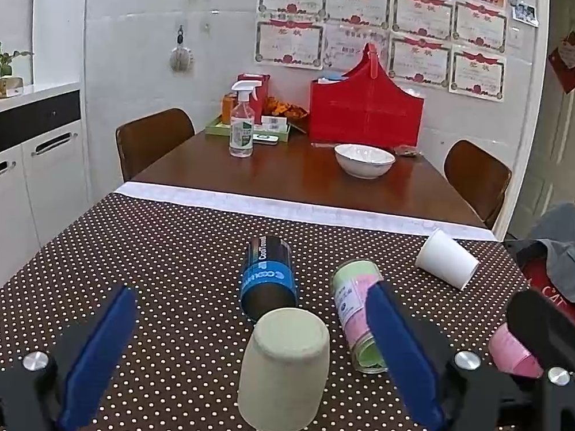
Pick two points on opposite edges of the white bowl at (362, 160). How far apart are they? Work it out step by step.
Physical span ~ 15.0 cm
Opposite edges: (335, 156), (390, 167)
Apparent span = sqrt((390 - 335)**2 + (167 - 156)**2) = 56 px
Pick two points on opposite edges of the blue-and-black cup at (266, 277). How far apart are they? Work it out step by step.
Physical span ~ 6.6 cm
Opposite edges: (239, 283), (294, 273)
Apparent span = sqrt((294 - 239)**2 + (283 - 273)**2) = 56 px
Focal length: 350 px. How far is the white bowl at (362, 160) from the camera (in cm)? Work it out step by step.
Distance = focal length * physical span / apparent span = 350 * 15.0 / 56 = 93.8 cm
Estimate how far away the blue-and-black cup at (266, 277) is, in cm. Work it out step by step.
Distance = focal length * physical span / apparent span = 350 * 6.6 / 56 = 41.2 cm
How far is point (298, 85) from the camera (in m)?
1.40
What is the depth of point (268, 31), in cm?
133.8
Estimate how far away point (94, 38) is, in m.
1.47
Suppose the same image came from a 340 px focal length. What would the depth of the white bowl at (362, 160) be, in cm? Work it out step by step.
Distance = focal length * physical span / apparent span = 340 * 15.0 / 56 = 91.1 cm
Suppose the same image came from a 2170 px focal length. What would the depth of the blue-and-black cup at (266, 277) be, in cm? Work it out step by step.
Distance = focal length * physical span / apparent span = 2170 * 6.6 / 56 = 255.8 cm
